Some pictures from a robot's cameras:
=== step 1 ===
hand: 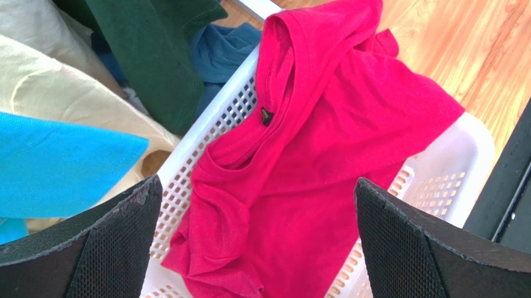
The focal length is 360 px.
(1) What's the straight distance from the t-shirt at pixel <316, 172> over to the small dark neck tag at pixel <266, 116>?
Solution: They're about 84 mm apart.
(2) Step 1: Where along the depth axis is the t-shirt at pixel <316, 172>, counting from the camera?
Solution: Close to 408 mm.
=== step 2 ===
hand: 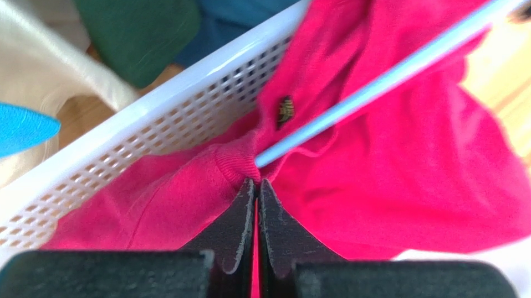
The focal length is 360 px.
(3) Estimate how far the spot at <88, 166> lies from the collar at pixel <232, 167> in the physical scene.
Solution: 127 mm or so.
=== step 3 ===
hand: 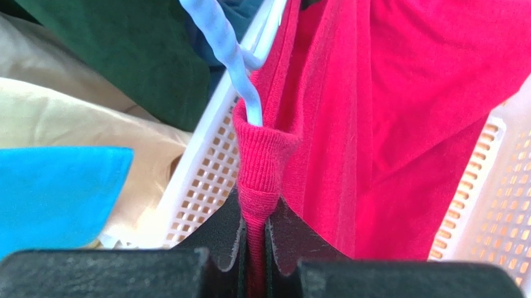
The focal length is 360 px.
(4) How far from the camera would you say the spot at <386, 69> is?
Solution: 295 mm.
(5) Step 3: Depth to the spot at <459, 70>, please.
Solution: 264 mm, roughly.
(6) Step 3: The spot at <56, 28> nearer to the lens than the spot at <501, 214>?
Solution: yes
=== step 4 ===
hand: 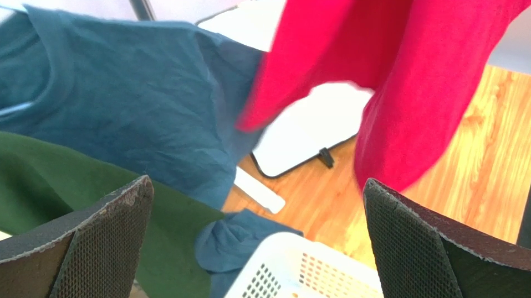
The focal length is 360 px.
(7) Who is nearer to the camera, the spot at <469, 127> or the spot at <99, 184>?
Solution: The spot at <99, 184>, by the look of it.
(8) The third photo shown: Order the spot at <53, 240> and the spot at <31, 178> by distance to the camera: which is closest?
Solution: Closer: the spot at <31, 178>
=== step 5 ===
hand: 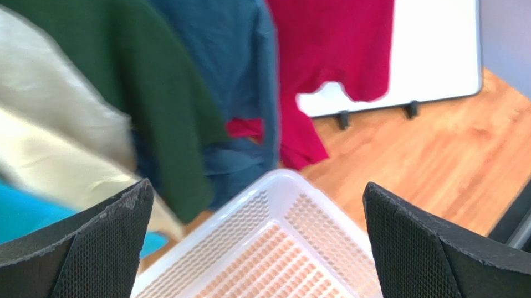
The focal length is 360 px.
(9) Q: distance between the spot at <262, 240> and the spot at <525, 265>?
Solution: It comes to 509 mm.
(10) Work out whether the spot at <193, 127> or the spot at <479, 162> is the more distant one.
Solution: the spot at <479, 162>
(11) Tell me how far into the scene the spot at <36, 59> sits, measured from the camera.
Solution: It's 257 mm away.
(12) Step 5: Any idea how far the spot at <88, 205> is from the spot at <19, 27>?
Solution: Straight line: 144 mm.
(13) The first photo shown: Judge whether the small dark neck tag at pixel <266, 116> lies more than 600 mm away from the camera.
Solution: no
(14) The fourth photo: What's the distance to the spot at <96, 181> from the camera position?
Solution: It's roughly 261 mm from the lens.
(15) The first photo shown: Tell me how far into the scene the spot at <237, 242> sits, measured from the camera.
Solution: Maybe 380 mm.
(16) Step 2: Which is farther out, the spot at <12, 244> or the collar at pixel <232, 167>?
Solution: The spot at <12, 244> is farther.
